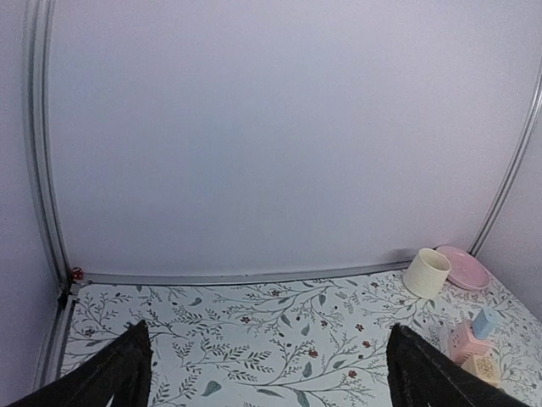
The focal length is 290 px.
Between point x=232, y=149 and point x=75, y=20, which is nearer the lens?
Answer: point x=75, y=20
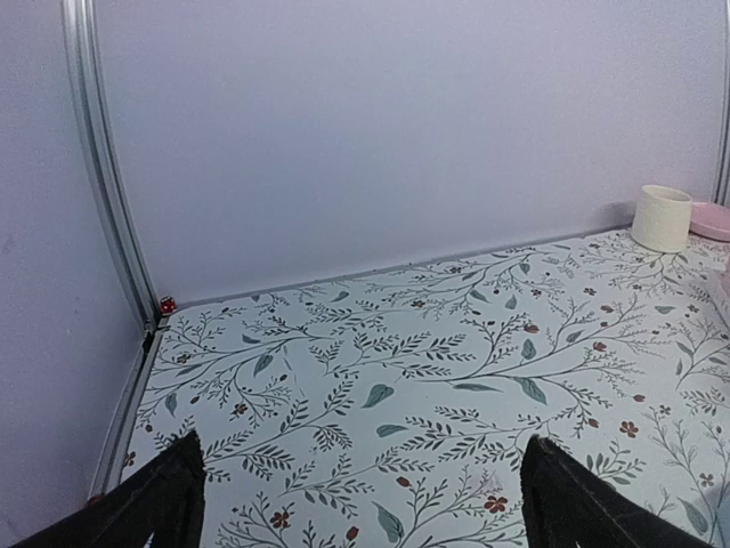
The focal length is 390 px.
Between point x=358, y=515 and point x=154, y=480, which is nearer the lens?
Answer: point x=154, y=480
